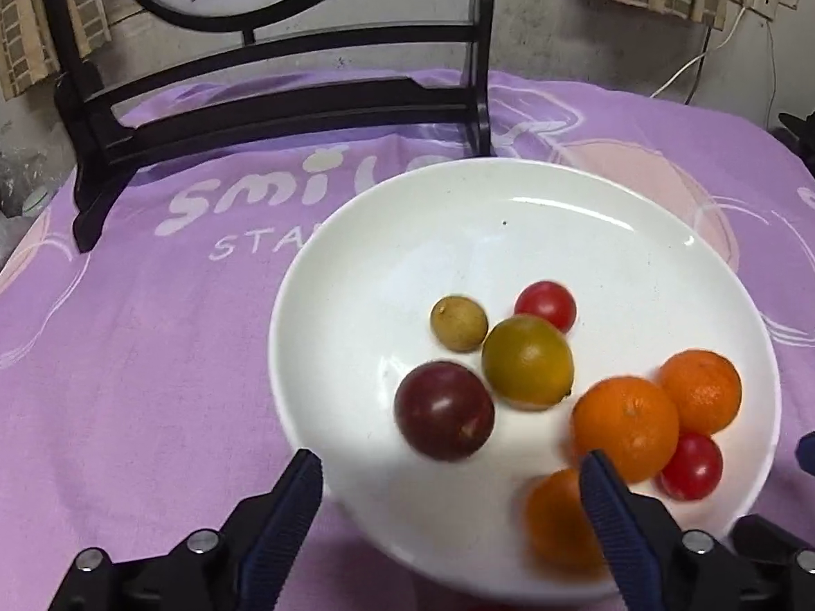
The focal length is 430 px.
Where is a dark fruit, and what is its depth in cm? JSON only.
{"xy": [442, 406], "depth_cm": 14.9}
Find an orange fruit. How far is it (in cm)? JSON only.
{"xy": [627, 419], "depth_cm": 14.8}
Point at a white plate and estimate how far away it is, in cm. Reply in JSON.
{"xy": [480, 228], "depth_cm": 25.5}
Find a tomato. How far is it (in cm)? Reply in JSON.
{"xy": [692, 475], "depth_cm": 14.8}
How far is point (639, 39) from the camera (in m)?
0.716
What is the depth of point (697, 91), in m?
0.800
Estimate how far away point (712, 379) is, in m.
0.161
